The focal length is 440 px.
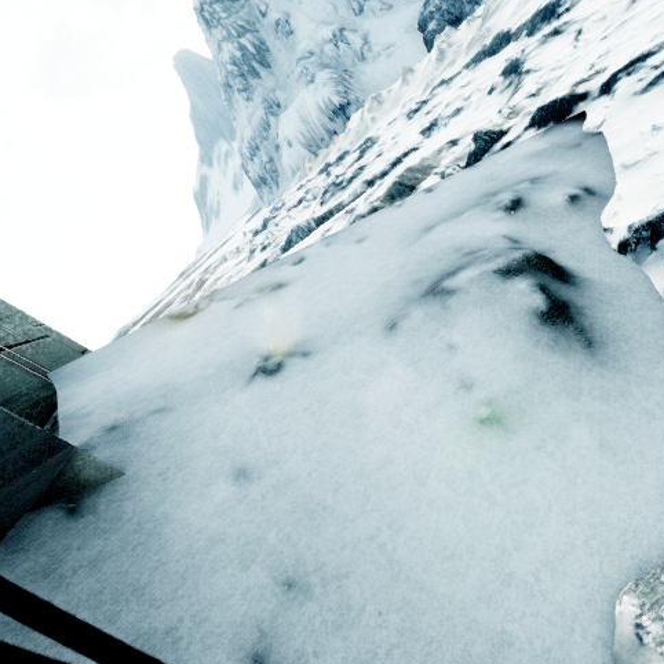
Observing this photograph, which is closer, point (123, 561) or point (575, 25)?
point (123, 561)

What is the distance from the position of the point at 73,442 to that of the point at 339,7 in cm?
2213

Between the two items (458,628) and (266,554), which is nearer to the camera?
(458,628)

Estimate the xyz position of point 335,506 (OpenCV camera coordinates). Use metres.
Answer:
(0.01, 0.45, 1.09)

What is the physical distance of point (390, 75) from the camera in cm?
1668

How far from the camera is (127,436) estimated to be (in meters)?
1.48

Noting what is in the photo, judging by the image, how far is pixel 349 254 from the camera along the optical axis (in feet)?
7.48

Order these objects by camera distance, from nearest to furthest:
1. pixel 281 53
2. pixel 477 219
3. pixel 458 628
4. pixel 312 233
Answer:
pixel 458 628 < pixel 477 219 < pixel 312 233 < pixel 281 53

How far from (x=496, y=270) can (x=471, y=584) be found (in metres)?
0.96

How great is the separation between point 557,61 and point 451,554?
199 inches

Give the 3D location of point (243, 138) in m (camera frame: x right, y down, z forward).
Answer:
(-4.57, -9.82, 23.26)

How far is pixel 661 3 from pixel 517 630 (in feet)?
15.8

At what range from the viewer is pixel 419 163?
4.94 metres

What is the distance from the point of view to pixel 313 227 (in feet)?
22.6

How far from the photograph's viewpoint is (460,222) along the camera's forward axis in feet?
6.64

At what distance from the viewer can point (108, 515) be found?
3.82ft

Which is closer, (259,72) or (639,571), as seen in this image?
(639,571)

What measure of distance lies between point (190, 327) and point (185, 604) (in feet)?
4.79

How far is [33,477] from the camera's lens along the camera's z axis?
100cm

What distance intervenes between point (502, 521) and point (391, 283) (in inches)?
42.6

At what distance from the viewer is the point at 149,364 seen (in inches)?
77.9

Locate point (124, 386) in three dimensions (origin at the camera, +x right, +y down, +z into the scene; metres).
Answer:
(-0.88, 0.24, 1.86)

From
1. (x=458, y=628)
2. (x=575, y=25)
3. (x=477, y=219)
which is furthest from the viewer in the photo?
(x=575, y=25)
